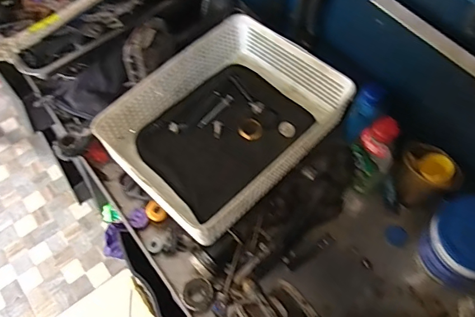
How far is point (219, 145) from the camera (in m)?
0.62
